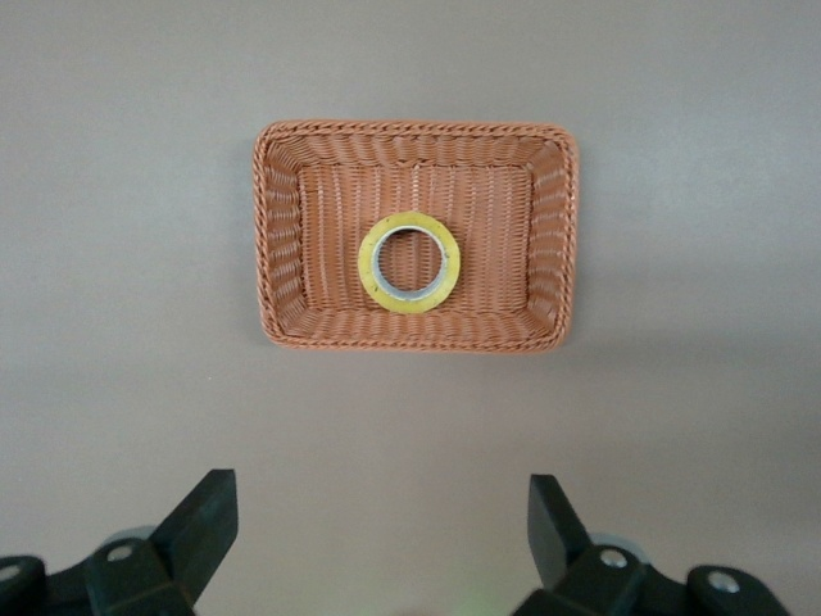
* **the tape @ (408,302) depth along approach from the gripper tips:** 0.397 meters
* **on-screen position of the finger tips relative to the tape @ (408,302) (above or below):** below
